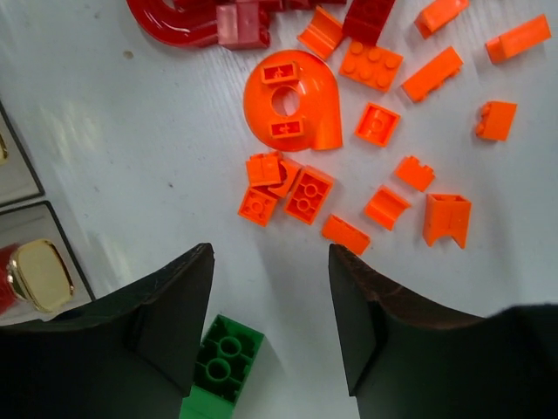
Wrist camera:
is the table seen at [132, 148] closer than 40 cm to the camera Yes.
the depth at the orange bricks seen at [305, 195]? 16.7 cm.
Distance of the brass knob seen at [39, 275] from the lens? 17.8 cm.
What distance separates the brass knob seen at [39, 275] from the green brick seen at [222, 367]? 10.8 cm.
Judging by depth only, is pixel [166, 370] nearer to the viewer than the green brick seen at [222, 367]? Yes.
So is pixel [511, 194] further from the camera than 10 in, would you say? No.
